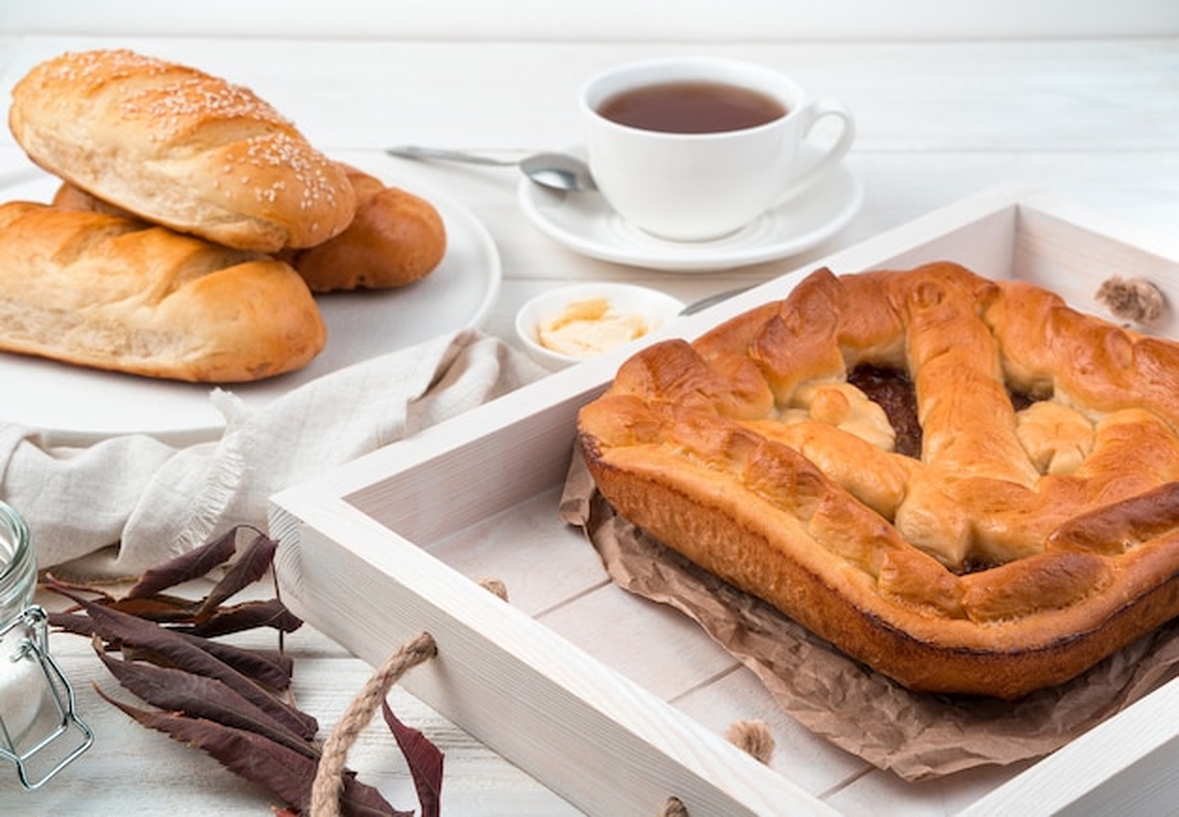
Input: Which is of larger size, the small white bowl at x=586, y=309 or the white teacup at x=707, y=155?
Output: white teacup
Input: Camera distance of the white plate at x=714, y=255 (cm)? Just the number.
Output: 108.5
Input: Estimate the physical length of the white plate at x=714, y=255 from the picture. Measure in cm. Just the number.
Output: 13.3
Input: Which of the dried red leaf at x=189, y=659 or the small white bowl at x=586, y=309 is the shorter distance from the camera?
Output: dried red leaf
